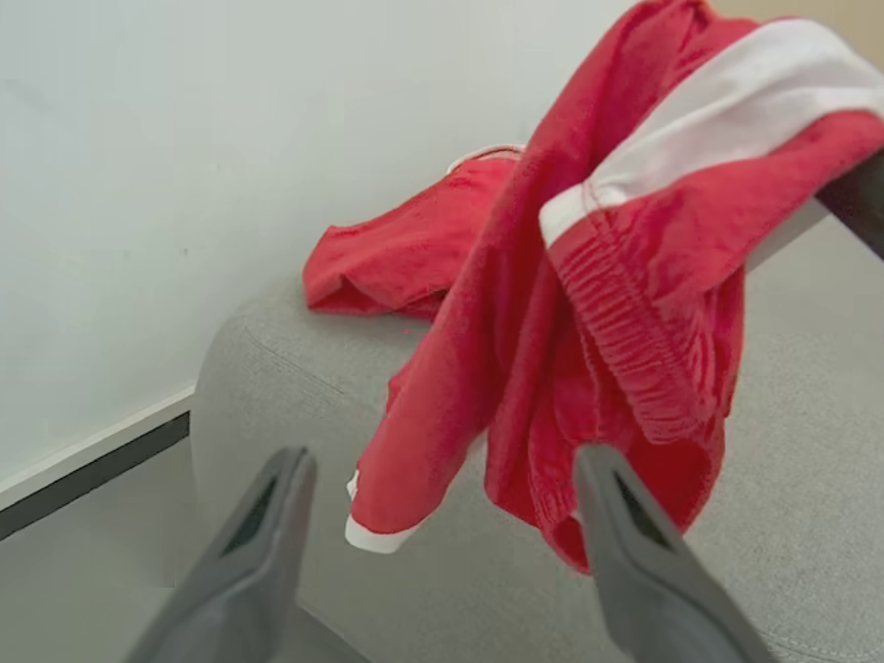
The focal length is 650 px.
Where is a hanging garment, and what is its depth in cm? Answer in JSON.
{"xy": [626, 267], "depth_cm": 15.1}
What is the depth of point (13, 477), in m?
0.68
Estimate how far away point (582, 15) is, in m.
1.25
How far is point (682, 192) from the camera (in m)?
0.14
